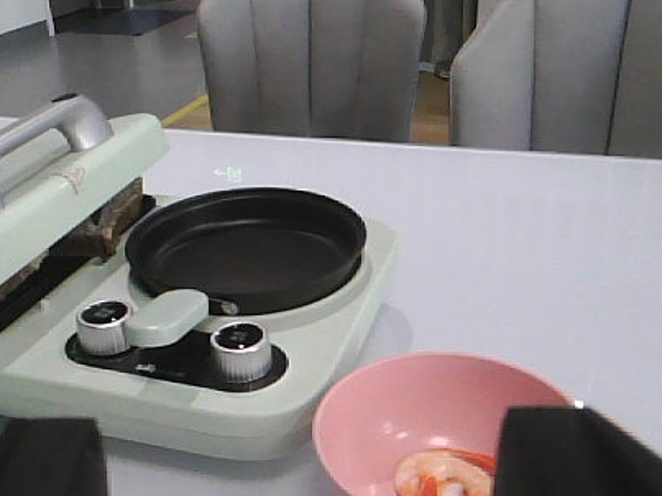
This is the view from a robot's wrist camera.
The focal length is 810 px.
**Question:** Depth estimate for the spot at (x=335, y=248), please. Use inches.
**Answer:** 22.6

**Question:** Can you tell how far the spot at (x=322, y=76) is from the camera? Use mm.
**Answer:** 1837

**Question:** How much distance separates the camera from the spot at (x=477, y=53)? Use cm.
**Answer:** 126.6

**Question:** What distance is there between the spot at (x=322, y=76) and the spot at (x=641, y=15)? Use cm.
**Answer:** 75.1

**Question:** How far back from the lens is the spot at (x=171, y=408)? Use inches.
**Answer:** 16.4

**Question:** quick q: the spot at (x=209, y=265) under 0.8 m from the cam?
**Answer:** Yep.

